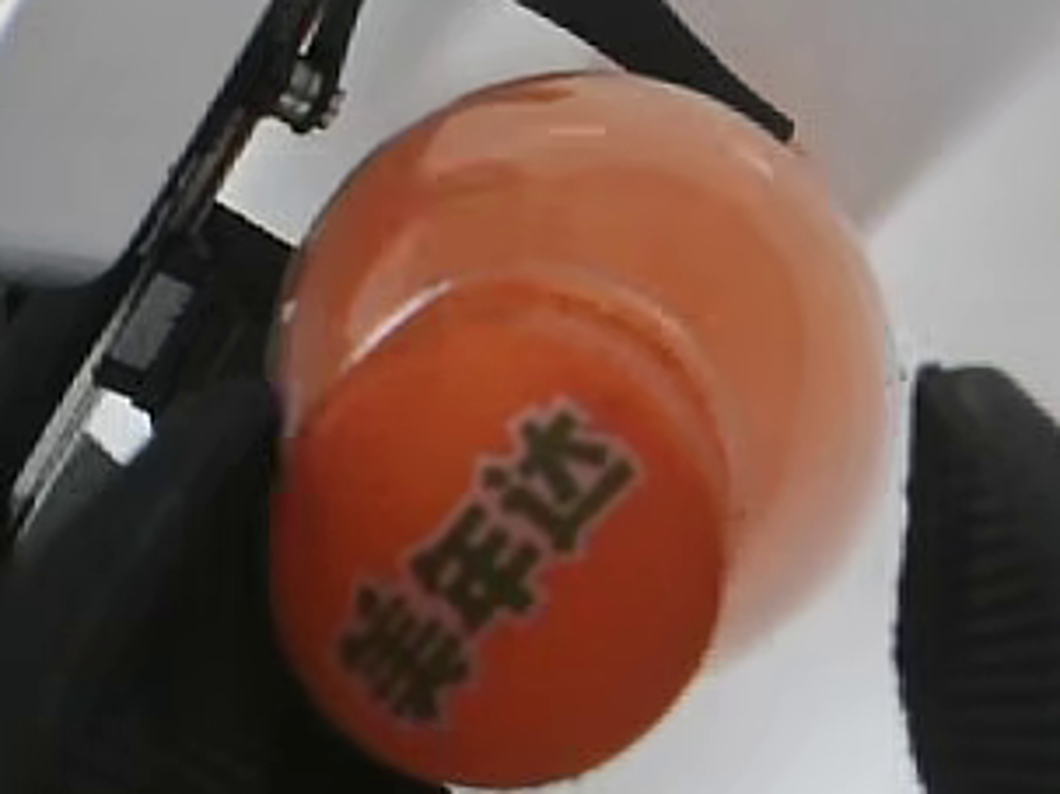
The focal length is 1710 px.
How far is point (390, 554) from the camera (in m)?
0.107
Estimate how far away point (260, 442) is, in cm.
11.1
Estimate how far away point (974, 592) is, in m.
0.101
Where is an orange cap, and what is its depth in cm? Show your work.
Pixel: (502, 547)
Endpoints: (500, 281), (500, 785)
Span in pixels = 785 - 281 = 504 px
True span ≈ 3.2 cm
Distance from the camera = focal length * true span / span in pixels = 1710 * 3.2 / 504 = 10.9 cm
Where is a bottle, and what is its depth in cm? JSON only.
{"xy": [585, 351], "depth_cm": 11.0}
